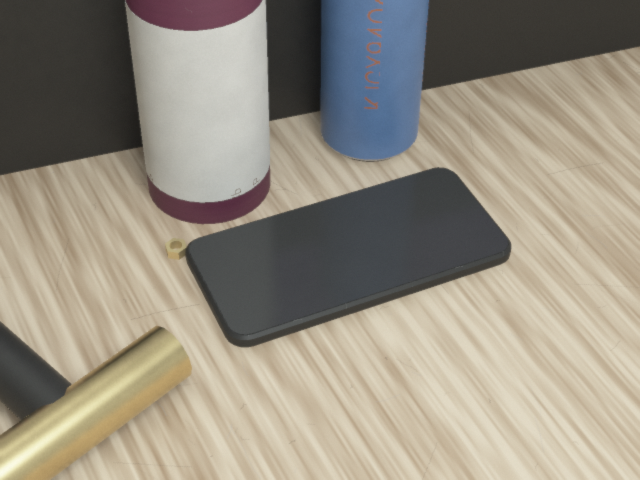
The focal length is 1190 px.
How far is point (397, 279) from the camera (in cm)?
56.1
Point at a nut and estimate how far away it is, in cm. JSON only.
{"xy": [174, 245], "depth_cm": 58.5}
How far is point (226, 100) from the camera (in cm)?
54.9
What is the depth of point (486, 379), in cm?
52.9
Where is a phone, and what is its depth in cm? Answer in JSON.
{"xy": [344, 255], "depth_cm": 57.3}
